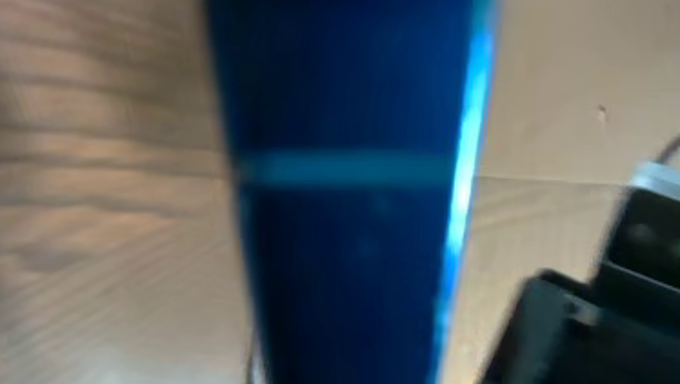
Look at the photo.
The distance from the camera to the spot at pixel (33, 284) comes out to 19cm.
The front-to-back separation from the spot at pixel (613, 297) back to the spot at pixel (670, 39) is 62cm.
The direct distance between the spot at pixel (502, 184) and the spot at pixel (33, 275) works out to 85cm.
